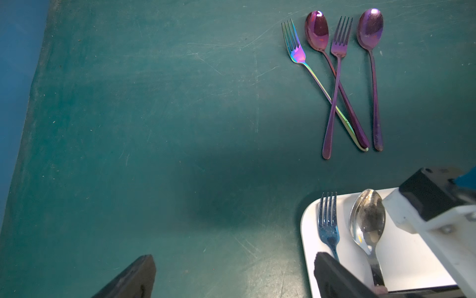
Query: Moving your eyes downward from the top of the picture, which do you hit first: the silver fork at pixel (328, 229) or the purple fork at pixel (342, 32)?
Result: The purple fork.
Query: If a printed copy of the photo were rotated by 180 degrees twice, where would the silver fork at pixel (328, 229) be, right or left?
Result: Right.
